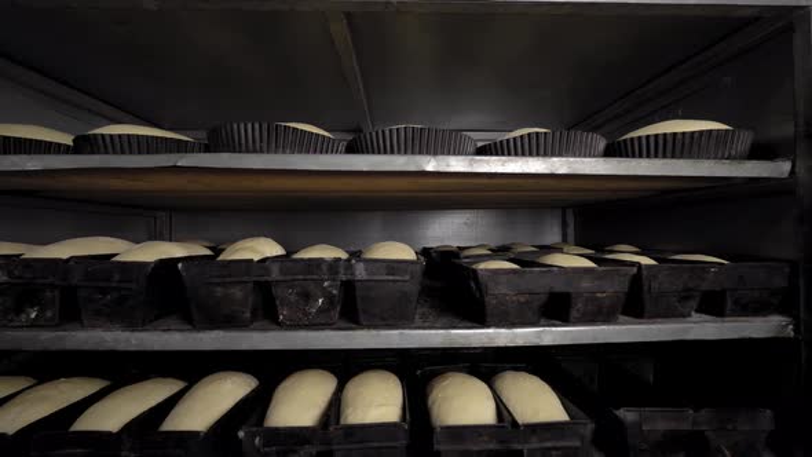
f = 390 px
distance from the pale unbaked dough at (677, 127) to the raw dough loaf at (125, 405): 1.002 m
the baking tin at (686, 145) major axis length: 0.232 m
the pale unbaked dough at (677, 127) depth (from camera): 0.648 m
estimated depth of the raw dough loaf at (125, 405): 0.618 m
